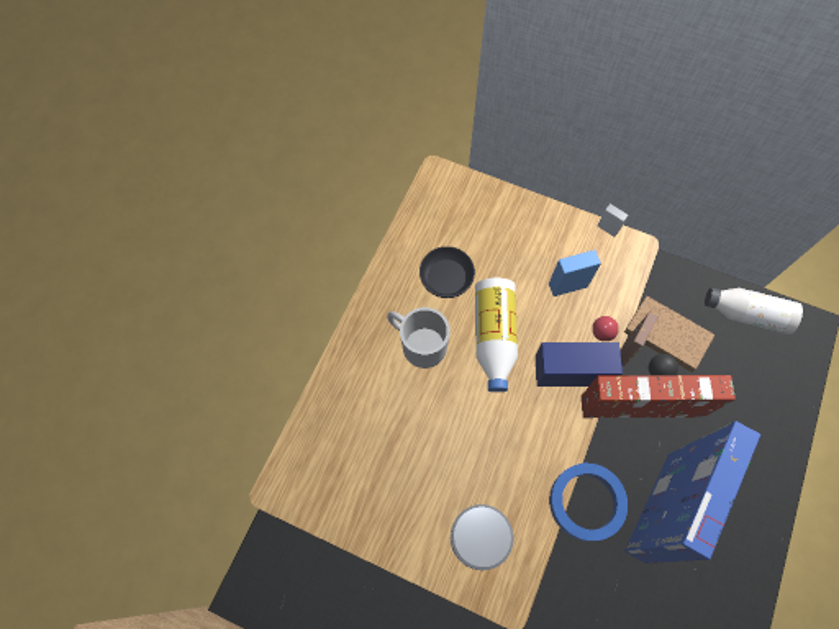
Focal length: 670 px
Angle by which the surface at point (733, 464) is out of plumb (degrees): 90
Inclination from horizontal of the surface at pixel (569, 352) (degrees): 0
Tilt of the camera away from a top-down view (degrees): 21
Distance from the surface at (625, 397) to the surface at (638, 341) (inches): 3
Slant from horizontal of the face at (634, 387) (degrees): 0
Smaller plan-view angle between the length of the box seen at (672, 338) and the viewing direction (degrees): 55
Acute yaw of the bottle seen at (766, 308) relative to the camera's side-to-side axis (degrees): 16
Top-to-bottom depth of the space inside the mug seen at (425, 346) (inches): 3
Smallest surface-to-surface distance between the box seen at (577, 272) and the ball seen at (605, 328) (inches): 2
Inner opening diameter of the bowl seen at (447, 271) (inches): 3
